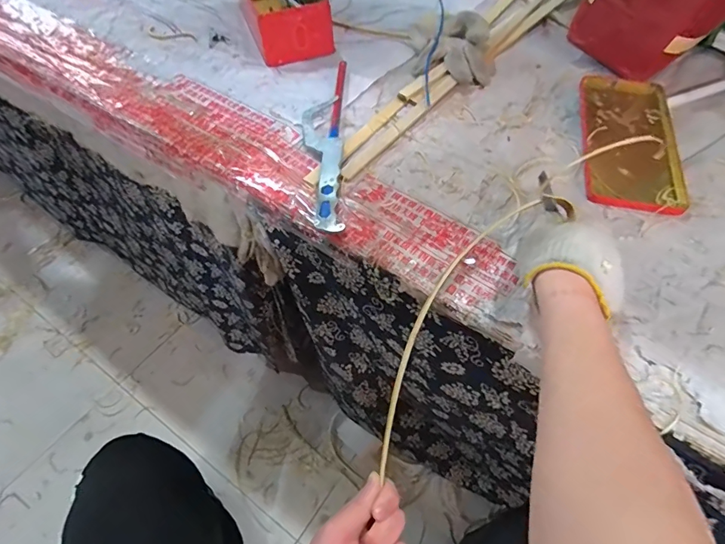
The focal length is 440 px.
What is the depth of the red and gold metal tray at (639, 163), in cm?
56.8
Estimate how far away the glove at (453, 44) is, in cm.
68.0
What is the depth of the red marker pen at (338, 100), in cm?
60.8
